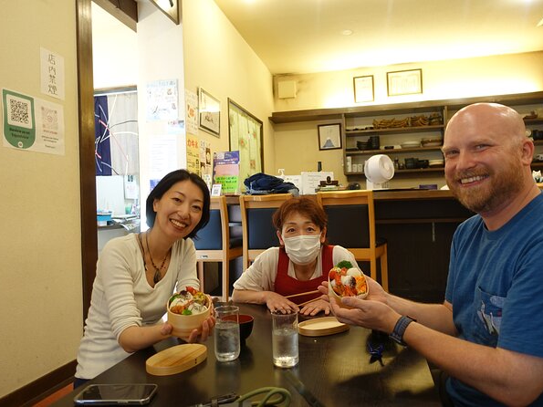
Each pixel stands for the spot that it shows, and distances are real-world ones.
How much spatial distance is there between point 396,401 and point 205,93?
400 centimetres

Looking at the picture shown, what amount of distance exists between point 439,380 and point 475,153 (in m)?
0.67

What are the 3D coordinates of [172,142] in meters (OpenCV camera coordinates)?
(-0.94, -0.58, 3.87)

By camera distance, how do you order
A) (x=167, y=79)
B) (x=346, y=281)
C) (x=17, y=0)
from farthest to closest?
1. (x=167, y=79)
2. (x=17, y=0)
3. (x=346, y=281)

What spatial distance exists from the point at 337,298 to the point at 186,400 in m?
0.51

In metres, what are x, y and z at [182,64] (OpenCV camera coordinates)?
(-0.83, -1.31, 3.83)

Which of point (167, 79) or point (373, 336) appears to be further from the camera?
point (167, 79)

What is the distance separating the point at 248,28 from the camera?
5.27 m

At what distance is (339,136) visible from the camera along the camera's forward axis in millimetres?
6789

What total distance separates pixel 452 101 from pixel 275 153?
2.97 metres

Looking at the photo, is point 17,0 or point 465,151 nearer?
point 465,151

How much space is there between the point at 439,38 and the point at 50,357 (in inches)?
230

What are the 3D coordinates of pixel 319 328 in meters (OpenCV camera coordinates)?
(0.13, 0.34, 1.11)

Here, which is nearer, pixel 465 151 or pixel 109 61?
pixel 465 151

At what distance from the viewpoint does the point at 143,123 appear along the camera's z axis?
3949mm

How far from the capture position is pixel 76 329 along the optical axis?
8.17 ft

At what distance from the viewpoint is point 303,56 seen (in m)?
6.19

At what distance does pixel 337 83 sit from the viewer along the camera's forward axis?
680cm

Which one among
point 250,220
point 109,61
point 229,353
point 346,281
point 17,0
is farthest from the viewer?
point 109,61

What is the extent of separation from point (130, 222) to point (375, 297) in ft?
11.4

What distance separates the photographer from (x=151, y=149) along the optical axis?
12.8 ft

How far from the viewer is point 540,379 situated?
0.79 metres

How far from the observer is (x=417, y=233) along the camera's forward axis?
3491 mm
